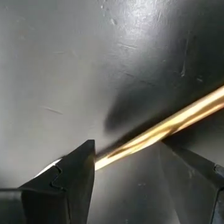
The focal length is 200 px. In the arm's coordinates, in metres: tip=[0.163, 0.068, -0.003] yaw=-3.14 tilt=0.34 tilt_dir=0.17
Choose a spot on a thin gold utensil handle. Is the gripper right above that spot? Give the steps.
Thin gold utensil handle: pixel (201, 106)
Going straight down, the gripper lands at: (128, 147)
Gap right in the image ≈ 0.032 m
Gap up in the image ≈ 0.027 m
Image right, in the arm's axes = (cos(yaw), sin(yaw)) = (cos(-3.14), sin(-3.14)) = (-1.000, -0.002)
Image up, in the arm's axes = (-sin(yaw), cos(yaw)) = (0.002, -1.000)
Move = gap right · image right + gap up · image up = 0.032 · (-1.000, -0.002) + 0.027 · (0.002, -1.000) = (-0.032, -0.027) m
Goal = tip + move = (0.163, 0.068) + (-0.032, -0.027) = (0.131, 0.041) m
Distance to move = √((-0.032)² + (-0.027)²) = 0.042 m
Lined up (within 0.02 m)? 0.042 ≥ 0.02, so no
